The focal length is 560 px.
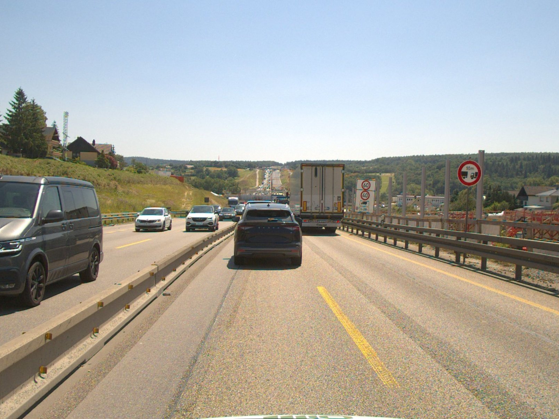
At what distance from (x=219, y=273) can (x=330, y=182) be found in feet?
67.6

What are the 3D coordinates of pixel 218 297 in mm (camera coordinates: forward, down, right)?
(9592, 1429, -1033)

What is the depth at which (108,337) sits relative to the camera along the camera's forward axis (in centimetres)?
613

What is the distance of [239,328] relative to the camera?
722cm

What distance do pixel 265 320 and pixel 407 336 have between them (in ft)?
6.47

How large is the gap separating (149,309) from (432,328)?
13.4 feet

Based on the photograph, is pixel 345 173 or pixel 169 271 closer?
pixel 169 271

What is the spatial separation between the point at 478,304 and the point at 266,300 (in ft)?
11.4

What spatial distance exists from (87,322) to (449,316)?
16.7 feet

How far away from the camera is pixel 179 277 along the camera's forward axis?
39.7 ft

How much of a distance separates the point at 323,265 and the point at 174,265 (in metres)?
4.60

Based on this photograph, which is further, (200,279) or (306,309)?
(200,279)

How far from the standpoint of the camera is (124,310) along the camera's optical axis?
7.33m

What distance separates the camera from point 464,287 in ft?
36.9

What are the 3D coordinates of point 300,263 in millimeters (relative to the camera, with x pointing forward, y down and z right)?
(14758, 1343, 563)

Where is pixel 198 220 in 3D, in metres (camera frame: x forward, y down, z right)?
(35.77, 0.67, -5.13)

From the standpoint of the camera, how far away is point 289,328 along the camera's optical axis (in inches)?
284

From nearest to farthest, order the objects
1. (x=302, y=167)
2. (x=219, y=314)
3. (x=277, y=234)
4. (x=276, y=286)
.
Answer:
(x=219, y=314), (x=276, y=286), (x=277, y=234), (x=302, y=167)

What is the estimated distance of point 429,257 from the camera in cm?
1793

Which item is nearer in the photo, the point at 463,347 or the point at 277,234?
the point at 463,347

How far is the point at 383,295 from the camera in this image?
1005 centimetres

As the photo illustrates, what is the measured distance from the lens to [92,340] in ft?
19.3

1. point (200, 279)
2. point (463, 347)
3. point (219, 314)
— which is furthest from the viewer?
point (200, 279)
